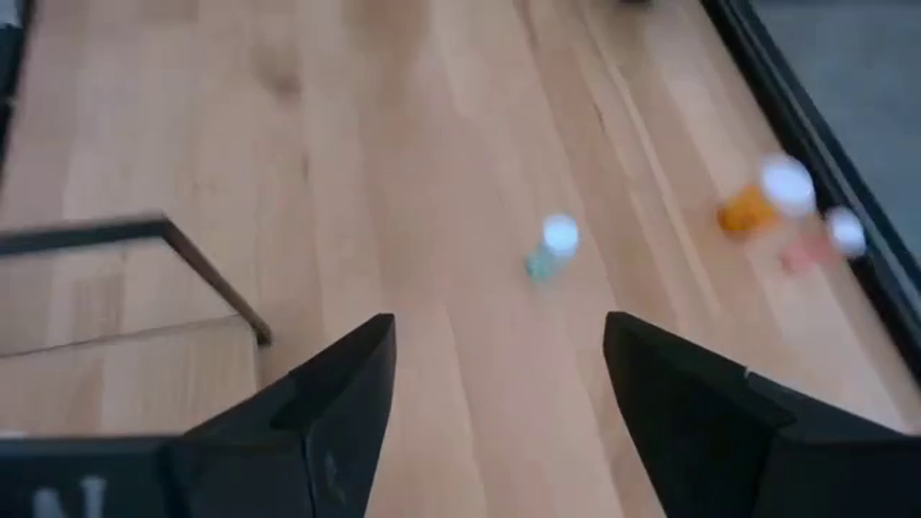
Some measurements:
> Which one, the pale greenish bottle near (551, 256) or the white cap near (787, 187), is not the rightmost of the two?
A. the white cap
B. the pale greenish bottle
B.
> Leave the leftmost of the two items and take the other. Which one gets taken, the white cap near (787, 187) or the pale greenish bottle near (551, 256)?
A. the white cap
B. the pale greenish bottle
A.
